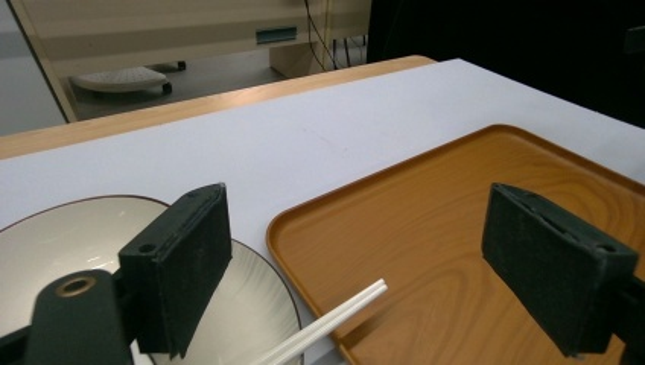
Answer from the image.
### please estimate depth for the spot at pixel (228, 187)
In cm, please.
31.8

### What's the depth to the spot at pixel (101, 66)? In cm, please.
112.4

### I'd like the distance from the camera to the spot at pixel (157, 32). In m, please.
1.163

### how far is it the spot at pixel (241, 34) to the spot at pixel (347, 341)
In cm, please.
137.0

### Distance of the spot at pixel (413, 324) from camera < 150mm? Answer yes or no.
no

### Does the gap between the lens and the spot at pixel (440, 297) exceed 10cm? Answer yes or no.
yes

